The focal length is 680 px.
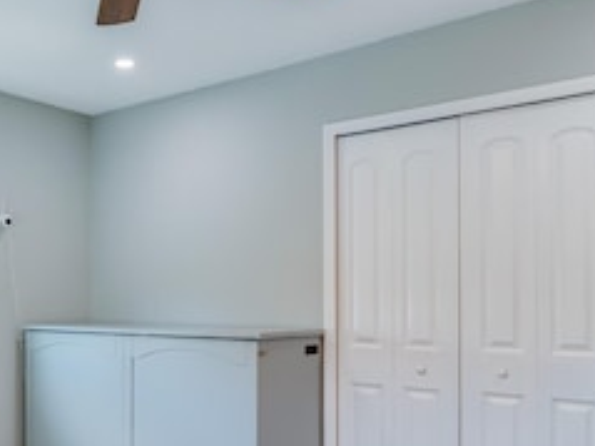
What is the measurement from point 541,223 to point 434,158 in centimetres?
55

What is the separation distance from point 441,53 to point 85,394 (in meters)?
2.46

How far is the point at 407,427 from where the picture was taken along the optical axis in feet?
10.9

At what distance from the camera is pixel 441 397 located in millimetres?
3262

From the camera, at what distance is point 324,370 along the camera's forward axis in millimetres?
3512

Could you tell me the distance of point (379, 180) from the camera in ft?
11.5

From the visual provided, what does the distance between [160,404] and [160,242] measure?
1169mm

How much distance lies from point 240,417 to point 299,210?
116 cm

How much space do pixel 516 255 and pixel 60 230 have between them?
8.70 feet

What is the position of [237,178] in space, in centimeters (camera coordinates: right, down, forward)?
(-36, -24, 390)

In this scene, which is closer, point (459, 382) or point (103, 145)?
point (459, 382)

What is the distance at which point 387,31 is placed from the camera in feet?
11.3

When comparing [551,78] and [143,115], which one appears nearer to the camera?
[551,78]

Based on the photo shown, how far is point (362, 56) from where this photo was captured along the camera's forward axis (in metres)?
3.60

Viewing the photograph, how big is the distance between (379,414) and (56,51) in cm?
239

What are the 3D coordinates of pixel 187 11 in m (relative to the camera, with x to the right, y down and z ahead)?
(-0.49, -0.89, 3.00)

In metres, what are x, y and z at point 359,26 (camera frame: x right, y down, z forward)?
(0.24, -0.87, 3.35)

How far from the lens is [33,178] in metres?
4.09

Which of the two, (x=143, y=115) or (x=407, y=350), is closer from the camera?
(x=407, y=350)

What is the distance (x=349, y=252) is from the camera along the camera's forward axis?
3.55 m

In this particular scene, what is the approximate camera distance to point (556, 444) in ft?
9.94
